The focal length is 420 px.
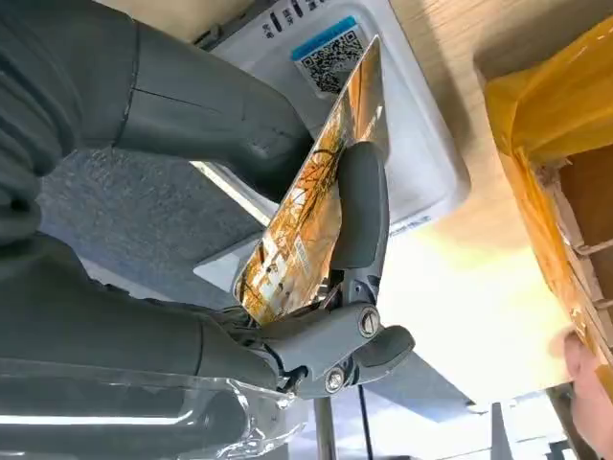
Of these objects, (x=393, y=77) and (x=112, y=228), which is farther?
(x=112, y=228)

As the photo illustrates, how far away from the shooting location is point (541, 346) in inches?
16.49

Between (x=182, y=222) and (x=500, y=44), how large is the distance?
1258 mm

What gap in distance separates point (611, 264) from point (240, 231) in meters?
1.269

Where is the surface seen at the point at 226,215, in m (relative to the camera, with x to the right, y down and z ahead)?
(-0.245, -0.045, 1.292)

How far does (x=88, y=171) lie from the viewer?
112.6cm

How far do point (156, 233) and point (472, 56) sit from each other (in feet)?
4.355

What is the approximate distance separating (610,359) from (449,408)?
3.663 meters

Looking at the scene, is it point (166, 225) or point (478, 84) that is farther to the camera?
point (166, 225)

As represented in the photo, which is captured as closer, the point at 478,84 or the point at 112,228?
the point at 478,84

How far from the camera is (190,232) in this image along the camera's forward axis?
1.365 metres

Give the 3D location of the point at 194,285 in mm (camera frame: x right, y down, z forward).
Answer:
(-435, 216, 1643)

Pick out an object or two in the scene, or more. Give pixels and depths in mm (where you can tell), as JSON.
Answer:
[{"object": "white sensor", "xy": [417, 144], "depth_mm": 167}, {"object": "card", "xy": [315, 205]}]

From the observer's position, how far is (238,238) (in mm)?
1401

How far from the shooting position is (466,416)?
363.7 centimetres

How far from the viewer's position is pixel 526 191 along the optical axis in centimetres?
14.3

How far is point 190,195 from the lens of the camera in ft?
3.982

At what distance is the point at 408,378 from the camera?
8.966 ft
